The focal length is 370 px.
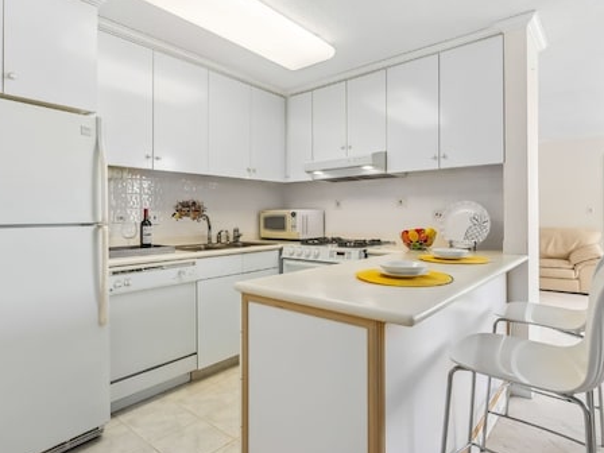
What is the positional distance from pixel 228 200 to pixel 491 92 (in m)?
2.27

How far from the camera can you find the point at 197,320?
256cm

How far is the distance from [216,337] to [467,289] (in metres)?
1.92

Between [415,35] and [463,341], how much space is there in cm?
200

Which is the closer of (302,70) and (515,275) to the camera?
(515,275)

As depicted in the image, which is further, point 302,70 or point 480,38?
point 302,70

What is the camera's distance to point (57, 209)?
1.74m

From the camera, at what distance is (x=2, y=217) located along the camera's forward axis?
1575mm

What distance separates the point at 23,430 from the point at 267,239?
7.47ft

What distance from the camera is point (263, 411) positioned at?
1.36 meters

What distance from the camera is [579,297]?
4882 mm

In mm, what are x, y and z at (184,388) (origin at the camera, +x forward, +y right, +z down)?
(2491, -777, 1069)

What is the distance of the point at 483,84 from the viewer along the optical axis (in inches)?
95.7

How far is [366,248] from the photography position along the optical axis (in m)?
2.81

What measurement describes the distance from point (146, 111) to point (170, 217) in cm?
87

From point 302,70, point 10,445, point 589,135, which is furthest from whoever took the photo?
point 589,135

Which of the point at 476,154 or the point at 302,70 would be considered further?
the point at 302,70

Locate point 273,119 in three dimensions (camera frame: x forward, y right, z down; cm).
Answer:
(348, -27, -101)

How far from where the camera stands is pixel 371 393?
1.08 meters

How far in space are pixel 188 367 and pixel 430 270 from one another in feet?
5.70

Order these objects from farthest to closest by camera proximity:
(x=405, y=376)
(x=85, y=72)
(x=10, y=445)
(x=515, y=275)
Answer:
(x=515, y=275) > (x=85, y=72) > (x=10, y=445) > (x=405, y=376)

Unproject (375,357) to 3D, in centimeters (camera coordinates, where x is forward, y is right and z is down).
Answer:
(107, 21, 37)

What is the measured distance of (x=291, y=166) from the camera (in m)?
3.56
